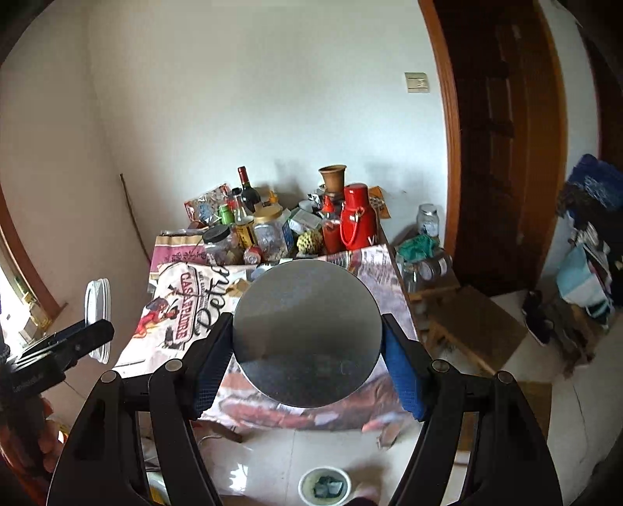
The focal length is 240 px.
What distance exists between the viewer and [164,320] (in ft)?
1.951

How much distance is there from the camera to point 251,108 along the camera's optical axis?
74.9 centimetres

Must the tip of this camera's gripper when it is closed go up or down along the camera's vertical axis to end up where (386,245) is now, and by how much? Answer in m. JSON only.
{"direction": "up", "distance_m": 0.069}

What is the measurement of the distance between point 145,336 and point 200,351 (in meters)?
0.654

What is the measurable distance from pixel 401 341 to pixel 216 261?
68.1 cm

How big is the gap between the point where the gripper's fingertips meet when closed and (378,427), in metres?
0.456

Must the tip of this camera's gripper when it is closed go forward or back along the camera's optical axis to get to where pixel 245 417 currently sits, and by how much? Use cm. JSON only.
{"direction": "forward", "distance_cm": 29.3}

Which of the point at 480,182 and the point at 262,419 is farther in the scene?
the point at 480,182

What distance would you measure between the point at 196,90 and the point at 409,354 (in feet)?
3.401

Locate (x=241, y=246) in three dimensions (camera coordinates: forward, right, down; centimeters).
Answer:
(76.7, -20.8, -3.4)

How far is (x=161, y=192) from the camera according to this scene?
0.949 m

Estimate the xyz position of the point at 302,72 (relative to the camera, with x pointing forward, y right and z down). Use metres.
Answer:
(0.661, -0.008, -0.653)

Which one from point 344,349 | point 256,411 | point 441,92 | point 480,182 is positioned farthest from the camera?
point 480,182

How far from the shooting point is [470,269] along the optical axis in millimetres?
1637

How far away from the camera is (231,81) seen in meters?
0.685

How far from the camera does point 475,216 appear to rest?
152.9 centimetres

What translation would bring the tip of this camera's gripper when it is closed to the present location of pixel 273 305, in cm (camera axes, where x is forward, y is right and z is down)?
(-1.9, -1.6, -1.4)

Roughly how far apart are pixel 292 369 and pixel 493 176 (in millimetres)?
1856

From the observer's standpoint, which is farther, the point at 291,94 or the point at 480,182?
the point at 480,182

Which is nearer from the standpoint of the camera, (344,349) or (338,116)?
(344,349)

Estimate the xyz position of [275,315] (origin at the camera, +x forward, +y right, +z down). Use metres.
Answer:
(0.109, -0.013, 0.027)

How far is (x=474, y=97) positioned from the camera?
1061 millimetres

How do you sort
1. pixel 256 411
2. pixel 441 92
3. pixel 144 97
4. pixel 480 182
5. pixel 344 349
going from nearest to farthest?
pixel 344 349 < pixel 256 411 < pixel 441 92 < pixel 144 97 < pixel 480 182

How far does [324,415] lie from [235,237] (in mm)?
584

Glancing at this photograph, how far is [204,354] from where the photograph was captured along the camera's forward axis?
0.082 m

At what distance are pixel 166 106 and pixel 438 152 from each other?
1.124m

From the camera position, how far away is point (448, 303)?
75.1 centimetres
